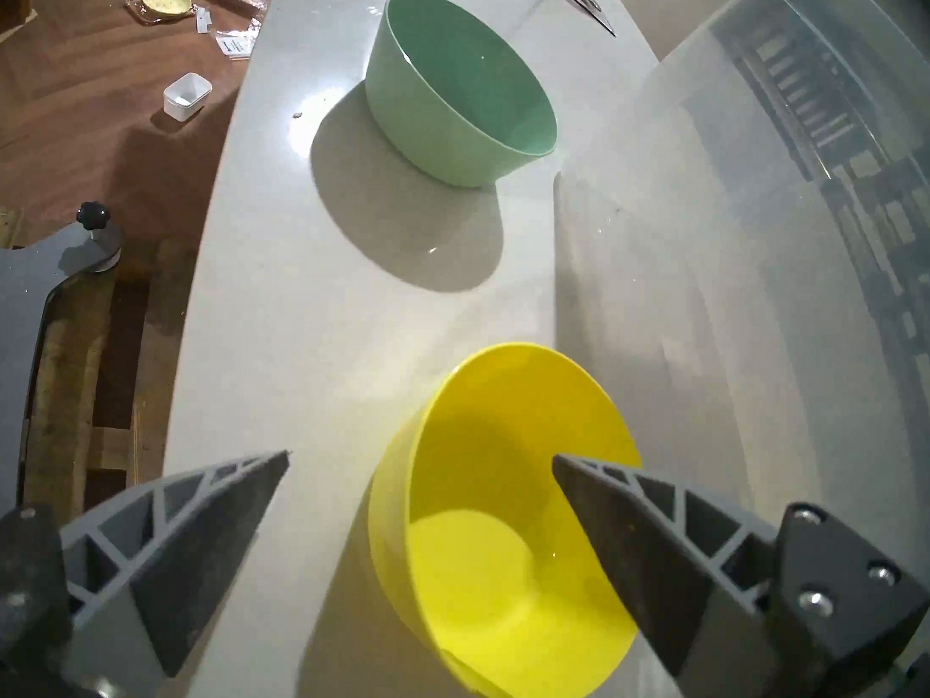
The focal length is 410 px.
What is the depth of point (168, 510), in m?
0.07
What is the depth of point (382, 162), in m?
0.21
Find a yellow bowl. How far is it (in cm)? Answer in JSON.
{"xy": [484, 560], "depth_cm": 16.1}
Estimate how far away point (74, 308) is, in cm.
68.5
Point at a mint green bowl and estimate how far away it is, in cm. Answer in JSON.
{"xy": [461, 98], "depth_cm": 26.2}
